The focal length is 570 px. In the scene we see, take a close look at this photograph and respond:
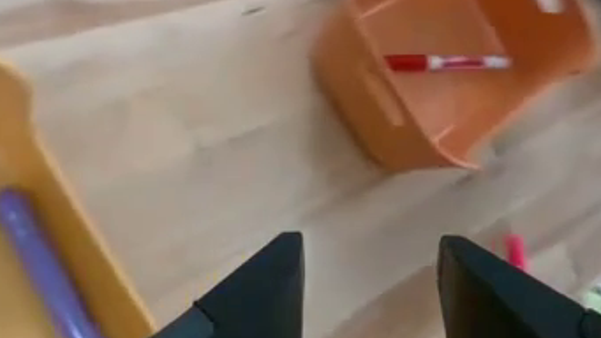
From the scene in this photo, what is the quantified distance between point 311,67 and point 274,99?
0.040m

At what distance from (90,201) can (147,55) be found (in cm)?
9.8

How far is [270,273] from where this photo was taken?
0.282 feet

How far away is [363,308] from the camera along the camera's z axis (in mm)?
384

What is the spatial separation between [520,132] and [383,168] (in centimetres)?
15.3

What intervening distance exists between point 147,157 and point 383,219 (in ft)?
0.551

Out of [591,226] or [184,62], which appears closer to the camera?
[184,62]

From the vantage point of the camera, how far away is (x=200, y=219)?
350 mm

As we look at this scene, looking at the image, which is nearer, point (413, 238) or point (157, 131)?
point (157, 131)

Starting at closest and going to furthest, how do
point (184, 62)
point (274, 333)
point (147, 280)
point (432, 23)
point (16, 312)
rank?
point (274, 333) < point (16, 312) < point (147, 280) < point (184, 62) < point (432, 23)

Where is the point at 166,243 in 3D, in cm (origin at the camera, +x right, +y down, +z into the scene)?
(-7.8, 4.4, 33.8)

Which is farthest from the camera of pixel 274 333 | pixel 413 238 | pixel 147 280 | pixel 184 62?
pixel 413 238

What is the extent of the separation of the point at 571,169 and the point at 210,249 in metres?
0.344

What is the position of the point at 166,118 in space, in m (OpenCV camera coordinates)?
(-0.082, -0.031, 0.355)

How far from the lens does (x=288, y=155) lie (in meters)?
0.386

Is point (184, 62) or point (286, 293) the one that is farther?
point (184, 62)

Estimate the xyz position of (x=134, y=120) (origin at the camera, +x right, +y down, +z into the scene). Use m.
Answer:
(-0.099, -0.029, 0.347)

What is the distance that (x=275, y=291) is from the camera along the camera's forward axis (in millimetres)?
79

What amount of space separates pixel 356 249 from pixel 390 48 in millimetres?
161

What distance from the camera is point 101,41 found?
349mm

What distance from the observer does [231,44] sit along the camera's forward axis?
0.386m

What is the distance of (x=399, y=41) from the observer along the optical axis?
0.448 meters

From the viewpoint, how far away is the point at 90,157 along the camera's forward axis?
331 mm
